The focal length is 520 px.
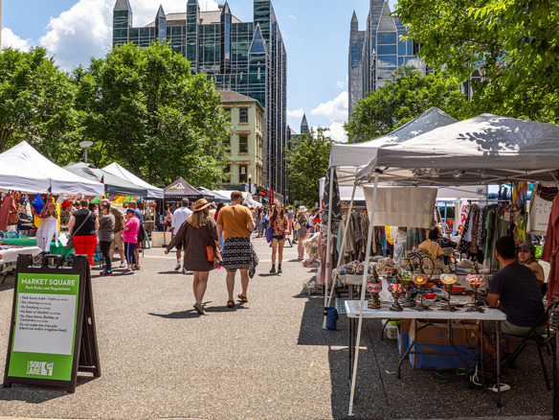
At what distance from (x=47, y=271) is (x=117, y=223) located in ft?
32.1

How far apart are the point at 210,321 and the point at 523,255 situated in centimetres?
453

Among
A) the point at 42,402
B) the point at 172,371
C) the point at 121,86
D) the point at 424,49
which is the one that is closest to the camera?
the point at 42,402

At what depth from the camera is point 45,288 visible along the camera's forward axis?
495 cm

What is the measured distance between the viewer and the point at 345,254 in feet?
32.2

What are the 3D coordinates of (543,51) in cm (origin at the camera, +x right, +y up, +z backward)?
(296, 178, -599)

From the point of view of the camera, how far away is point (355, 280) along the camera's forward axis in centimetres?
751

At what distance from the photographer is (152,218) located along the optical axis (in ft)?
96.8

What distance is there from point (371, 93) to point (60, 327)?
127ft

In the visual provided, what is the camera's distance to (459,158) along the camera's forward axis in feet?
16.9

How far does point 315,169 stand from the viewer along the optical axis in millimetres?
52754

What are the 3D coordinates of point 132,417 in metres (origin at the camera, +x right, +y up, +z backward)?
(-1.24, -1.75, -4.29)

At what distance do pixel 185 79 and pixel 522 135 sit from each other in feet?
110

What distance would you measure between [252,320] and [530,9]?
18.0 ft

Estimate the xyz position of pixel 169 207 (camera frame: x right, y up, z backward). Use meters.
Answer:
(-6.73, 0.15, -31.36)

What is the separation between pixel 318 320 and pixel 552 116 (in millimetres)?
7027

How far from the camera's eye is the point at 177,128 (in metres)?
33.2

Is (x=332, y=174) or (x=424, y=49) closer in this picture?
(x=332, y=174)

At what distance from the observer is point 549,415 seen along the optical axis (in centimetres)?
450

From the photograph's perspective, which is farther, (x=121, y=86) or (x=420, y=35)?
(x=121, y=86)

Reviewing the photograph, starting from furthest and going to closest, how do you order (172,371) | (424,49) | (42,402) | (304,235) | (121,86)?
(121,86), (304,235), (424,49), (172,371), (42,402)

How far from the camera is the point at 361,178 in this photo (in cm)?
645
